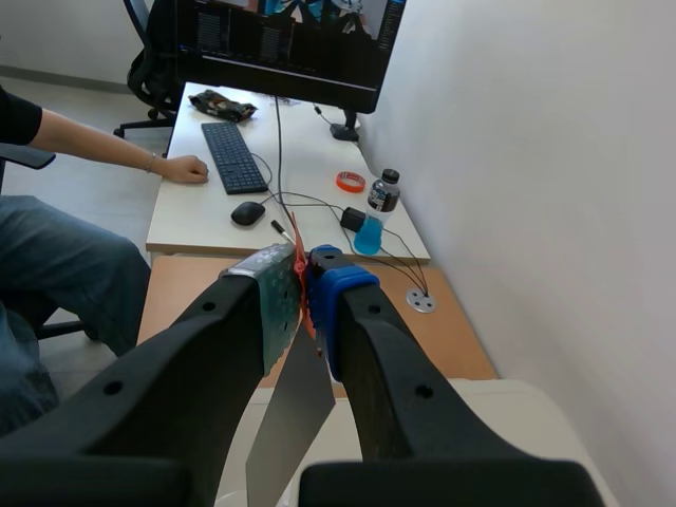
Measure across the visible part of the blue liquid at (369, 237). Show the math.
Actual span ~ 9.4 cm
Endpoints: (364, 254), (375, 219)
Span in pixels = sqrt((375 - 364)**2 + (254 - 219)**2) = 37 px
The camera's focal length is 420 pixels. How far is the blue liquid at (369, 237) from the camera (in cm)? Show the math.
Distance = focal length * actual span / span in pixels = 420 * 9.4 / 37 = 106.7 cm
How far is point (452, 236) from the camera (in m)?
1.04
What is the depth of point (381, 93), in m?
1.51
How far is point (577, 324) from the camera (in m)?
0.68
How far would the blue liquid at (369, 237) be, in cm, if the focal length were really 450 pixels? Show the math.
Distance = focal length * actual span / span in pixels = 450 * 9.4 / 37 = 114.3 cm
